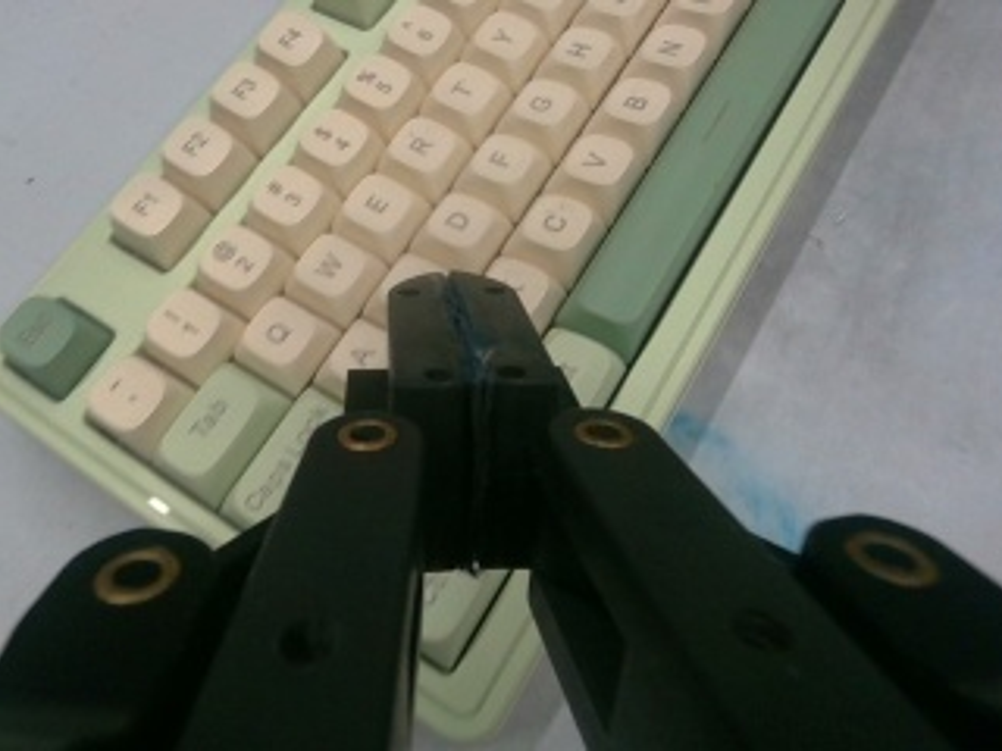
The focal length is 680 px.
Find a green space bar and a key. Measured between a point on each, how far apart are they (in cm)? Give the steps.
Green space bar: pixel (646, 251), depth ≈ 14.3 cm
Key: pixel (286, 339), depth ≈ 14.5 cm
Offset in the image plane ≈ 7.8 cm
Depth offset = 14.5 - 14.3 = 0.2 cm
Distance = √(offset in the image plane² + depth offset²) = √(7.8² + 0.2²) = 7.8 cm
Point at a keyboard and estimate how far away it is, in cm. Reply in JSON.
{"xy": [546, 145], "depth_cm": 15.8}
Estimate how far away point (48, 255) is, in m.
0.207
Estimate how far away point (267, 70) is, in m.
0.172
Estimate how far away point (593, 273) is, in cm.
14.3
